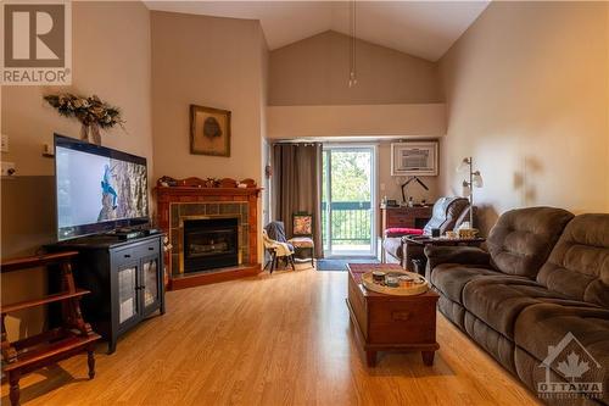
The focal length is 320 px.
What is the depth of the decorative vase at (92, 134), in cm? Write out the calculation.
Edges: (80, 134), (101, 134)
True size ~ 19.0 cm
Apparent size = 101 - 80 = 21 px
Depth = focal length * true size / apparent size = 320 * 19.0 / 21 = 289.5 cm
